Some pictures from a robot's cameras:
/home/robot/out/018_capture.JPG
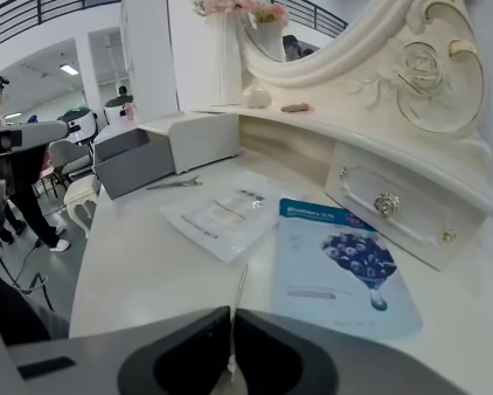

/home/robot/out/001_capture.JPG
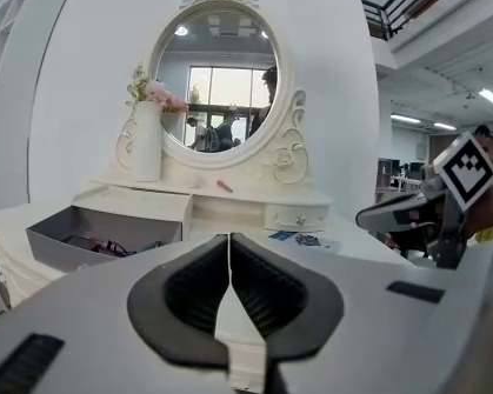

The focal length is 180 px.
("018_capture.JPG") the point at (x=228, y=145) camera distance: 333 millimetres
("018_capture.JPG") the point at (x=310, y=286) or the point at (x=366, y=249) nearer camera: The point at (x=310, y=286)
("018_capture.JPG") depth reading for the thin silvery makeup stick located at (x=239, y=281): 123 millimetres
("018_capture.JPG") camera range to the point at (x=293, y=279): 120 millimetres
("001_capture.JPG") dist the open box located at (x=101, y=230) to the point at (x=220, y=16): 778 millimetres
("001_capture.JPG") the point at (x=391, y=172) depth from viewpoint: 3480 millimetres
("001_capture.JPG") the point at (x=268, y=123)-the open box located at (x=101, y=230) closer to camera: The open box located at (x=101, y=230)
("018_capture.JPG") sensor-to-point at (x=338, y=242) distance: 150 millimetres
